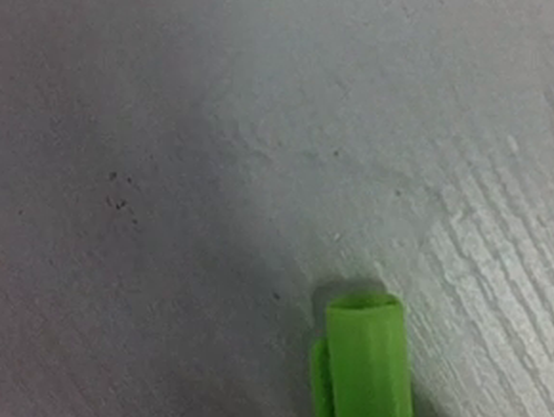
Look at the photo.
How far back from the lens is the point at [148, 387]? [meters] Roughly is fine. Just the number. 0.10
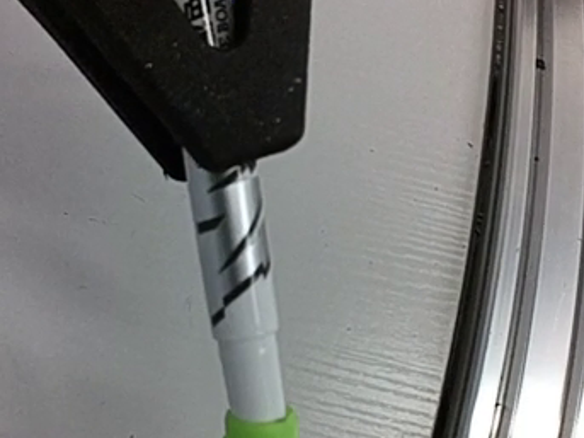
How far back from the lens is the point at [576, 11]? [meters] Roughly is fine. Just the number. 0.29
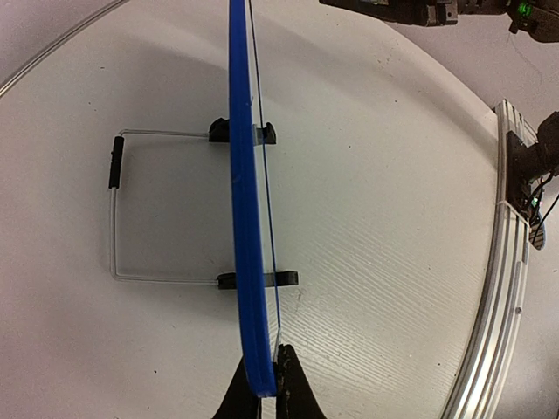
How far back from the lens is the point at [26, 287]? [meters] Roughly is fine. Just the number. 0.21
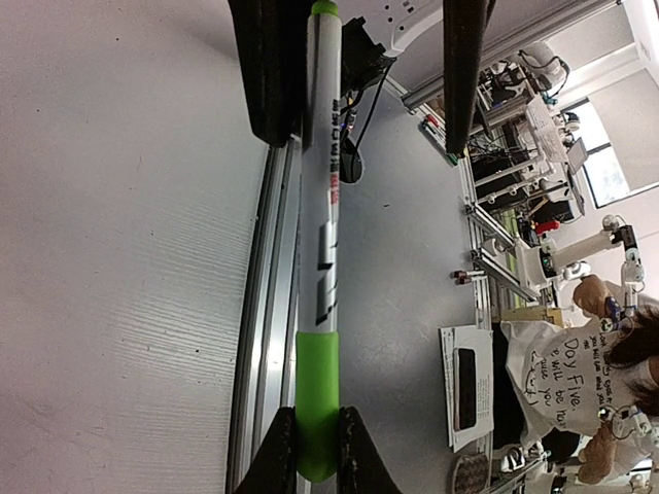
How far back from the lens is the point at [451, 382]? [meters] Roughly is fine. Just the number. 0.54
